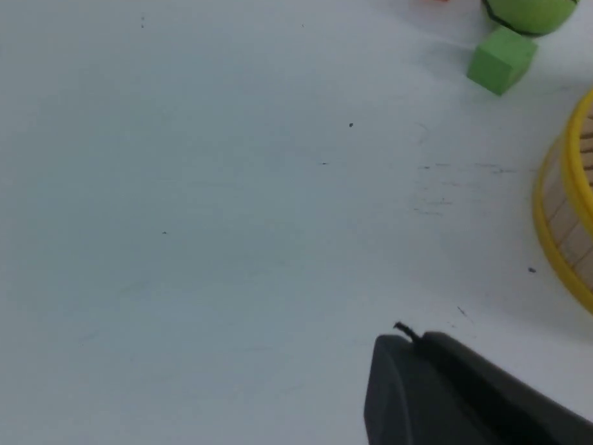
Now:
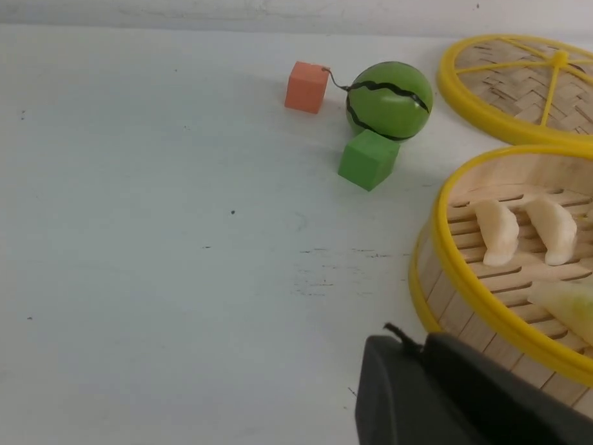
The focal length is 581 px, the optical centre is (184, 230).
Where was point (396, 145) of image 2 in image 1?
[533, 44]
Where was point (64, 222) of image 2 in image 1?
[188, 140]
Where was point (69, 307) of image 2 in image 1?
[197, 224]
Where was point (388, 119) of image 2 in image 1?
[527, 14]
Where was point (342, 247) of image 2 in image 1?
[464, 162]
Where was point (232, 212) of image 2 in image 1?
[351, 125]
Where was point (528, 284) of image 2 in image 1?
out of view
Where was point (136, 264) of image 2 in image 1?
[257, 182]
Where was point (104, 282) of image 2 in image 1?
[227, 200]
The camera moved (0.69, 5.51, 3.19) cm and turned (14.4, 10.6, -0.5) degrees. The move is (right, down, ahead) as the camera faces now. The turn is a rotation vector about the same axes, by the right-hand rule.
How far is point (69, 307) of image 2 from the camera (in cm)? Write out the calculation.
Match in image 1: (197, 224)
Lens distortion: small
Without the rotation = (197, 224) rotated by (-14.4, -10.6, 0.5) degrees = (86, 374)
Parallax in y = 374 - 307 = 67 px
Pixels from centre = 374 - 230 = 144 px
Depth = (focal length * move down - pixels from centre * move ahead) / parallax = (581 * 5.51 - 144 * 3.19) / 67 = (3201.31 - 459.36) / 67 = 2741.95 / 67 = 40.9 cm
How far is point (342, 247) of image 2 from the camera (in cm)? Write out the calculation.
Match in image 1: (464, 162)
Lens distortion: small
Without the rotation = (464, 162) rotated by (-14.4, -10.6, 0.5) degrees = (341, 311)
Parallax in y = 311 - 247 = 64 px
Pixels from centre = 311 - 230 = 81 px
Depth = (focal length * move down - pixels from centre * move ahead) / parallax = (581 * 5.51 - 81 * 3.19) / 64 = (3201.31 - 258.39) / 64 = 2942.92 / 64 = 46.0 cm
